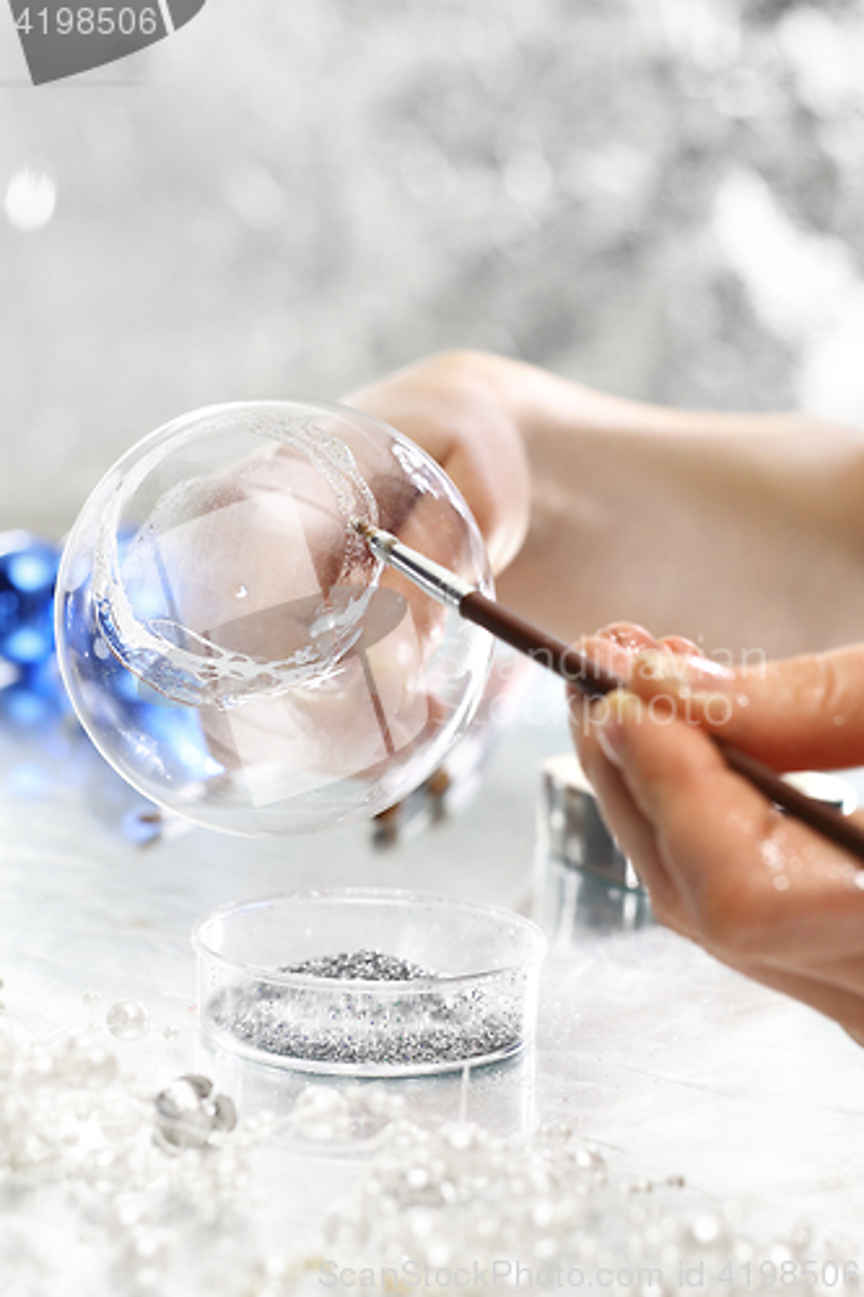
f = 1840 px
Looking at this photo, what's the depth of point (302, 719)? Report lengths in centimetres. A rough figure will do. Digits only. 32
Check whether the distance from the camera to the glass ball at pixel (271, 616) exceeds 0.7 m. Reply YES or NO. NO
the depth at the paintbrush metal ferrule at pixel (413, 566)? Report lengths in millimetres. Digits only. 310
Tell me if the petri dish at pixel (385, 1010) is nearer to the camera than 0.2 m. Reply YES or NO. NO
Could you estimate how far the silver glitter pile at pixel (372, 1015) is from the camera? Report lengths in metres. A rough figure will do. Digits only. 0.33
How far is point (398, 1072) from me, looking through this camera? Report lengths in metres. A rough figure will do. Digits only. 0.33
